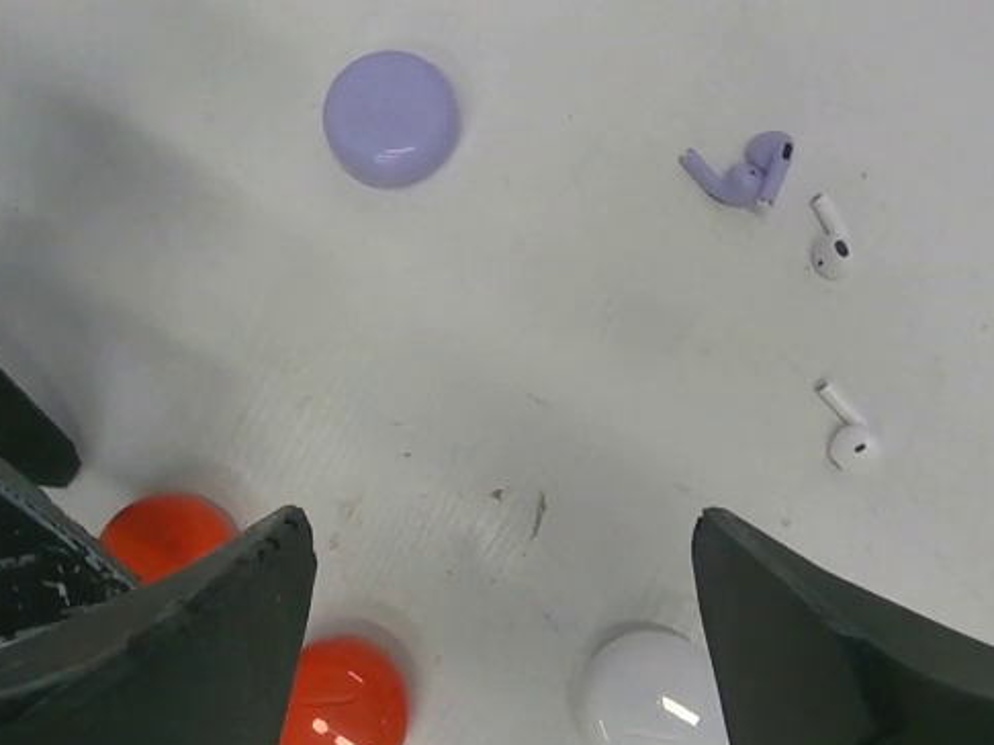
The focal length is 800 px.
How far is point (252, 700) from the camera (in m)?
0.115
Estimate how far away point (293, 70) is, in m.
0.310
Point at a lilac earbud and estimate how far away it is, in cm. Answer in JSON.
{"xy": [751, 185], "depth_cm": 28.3}
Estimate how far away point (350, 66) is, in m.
0.292
